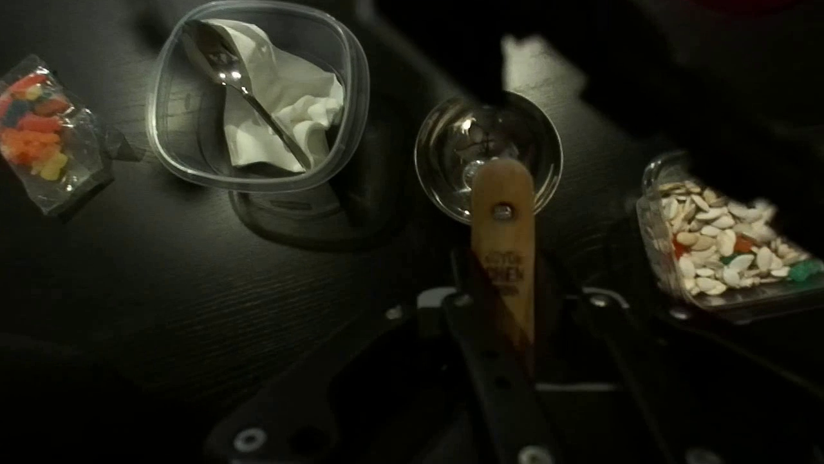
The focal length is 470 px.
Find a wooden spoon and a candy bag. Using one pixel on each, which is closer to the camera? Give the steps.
Wooden spoon: at (505, 235), depth ≈ 15.0 cm
Candy bag: at (39, 135), depth ≈ 43.8 cm
Comparison: 15.0 < 43.8
Closer to the camera: wooden spoon
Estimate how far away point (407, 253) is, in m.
0.439
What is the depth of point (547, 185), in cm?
38.9
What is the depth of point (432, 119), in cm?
39.5
